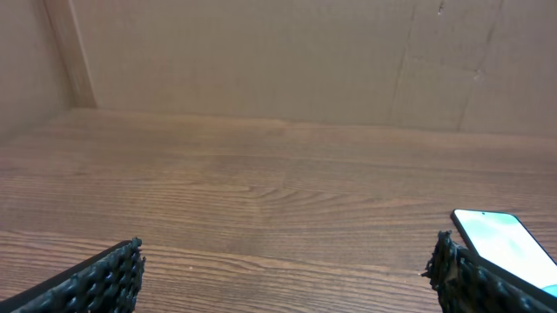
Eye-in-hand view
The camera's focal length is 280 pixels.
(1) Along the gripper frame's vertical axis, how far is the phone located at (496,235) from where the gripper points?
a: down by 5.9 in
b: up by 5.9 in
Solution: a
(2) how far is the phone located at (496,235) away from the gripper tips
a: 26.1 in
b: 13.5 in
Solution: b
